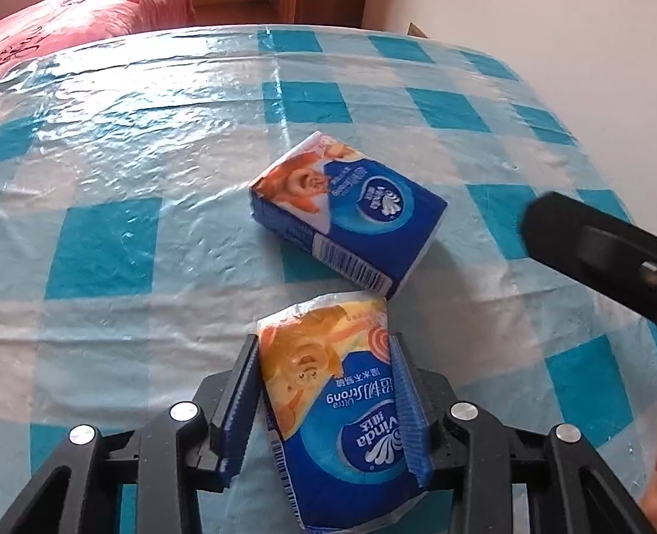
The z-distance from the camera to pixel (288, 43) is 0.277m.
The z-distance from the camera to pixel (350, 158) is 0.154m.
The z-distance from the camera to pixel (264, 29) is 0.291m.
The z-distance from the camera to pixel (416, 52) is 0.307m.
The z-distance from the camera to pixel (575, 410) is 0.130m.
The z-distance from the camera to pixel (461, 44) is 0.746m.
